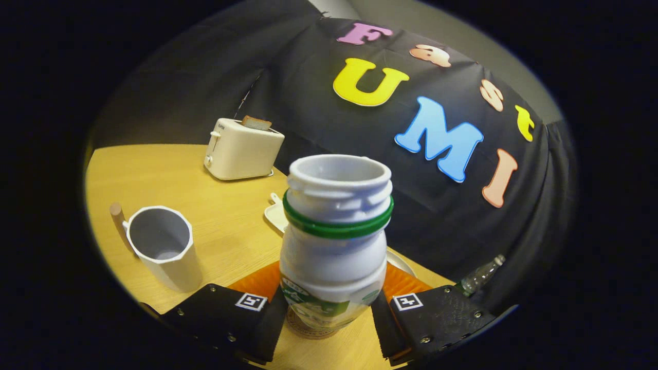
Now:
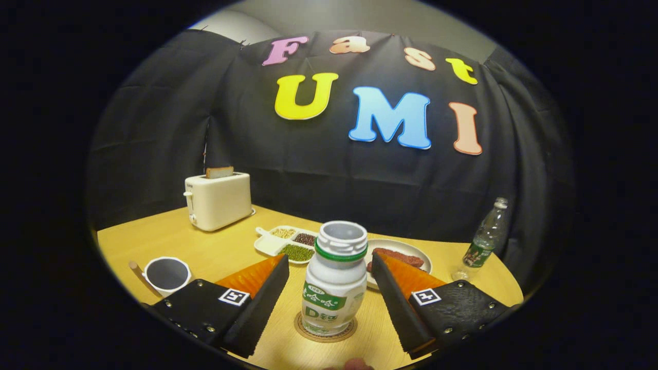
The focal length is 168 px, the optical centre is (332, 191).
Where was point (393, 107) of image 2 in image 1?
[447, 129]
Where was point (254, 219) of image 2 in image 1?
[270, 181]
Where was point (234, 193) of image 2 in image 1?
[262, 150]
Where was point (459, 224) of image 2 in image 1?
[450, 261]
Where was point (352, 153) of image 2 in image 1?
[390, 155]
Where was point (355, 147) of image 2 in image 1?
[395, 151]
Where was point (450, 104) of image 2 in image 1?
[499, 150]
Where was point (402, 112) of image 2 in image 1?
[454, 138]
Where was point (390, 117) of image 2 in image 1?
[441, 138]
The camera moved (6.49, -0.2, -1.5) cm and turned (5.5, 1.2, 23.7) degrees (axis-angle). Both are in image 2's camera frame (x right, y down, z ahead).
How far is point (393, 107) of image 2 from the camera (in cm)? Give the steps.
Same point in image 1: (447, 129)
Lens distortion: too large to triangulate
Estimated depth: about 57.8 cm
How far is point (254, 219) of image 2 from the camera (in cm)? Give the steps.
Same point in image 1: (270, 181)
Lens distortion: too large to triangulate
Estimated depth: about 55.2 cm
